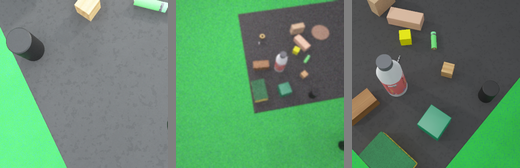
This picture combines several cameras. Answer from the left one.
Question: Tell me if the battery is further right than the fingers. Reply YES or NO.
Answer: YES

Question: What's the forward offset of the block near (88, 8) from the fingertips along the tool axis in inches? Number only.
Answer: 9.3

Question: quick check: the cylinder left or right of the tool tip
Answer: left

